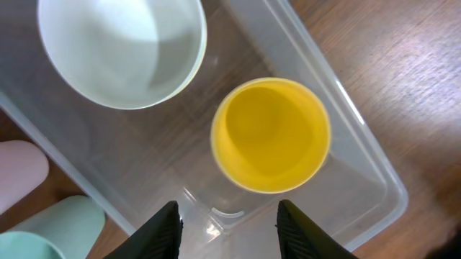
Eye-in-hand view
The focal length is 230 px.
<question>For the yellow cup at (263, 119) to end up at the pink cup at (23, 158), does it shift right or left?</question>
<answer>left</answer>
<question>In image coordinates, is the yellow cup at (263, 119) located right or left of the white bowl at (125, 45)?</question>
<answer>right</answer>
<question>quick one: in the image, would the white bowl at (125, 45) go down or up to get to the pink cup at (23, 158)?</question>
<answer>down</answer>
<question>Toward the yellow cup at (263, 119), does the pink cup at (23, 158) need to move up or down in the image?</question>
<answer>up</answer>
